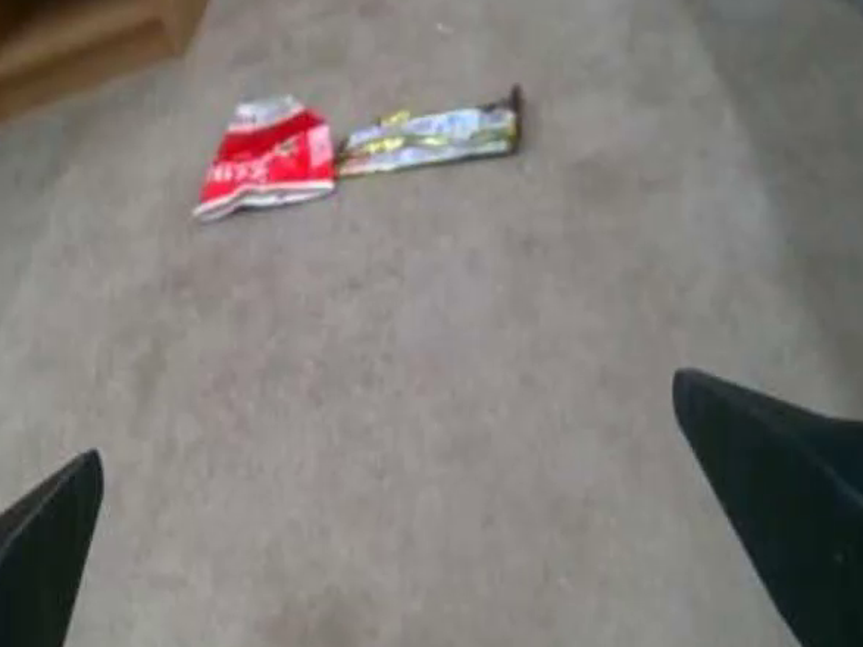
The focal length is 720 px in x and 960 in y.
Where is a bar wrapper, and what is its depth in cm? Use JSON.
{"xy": [400, 143], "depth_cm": 74.2}
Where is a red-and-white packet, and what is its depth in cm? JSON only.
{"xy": [274, 161], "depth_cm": 77.5}
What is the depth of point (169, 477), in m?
0.58
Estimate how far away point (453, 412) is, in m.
0.53
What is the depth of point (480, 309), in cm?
57.8
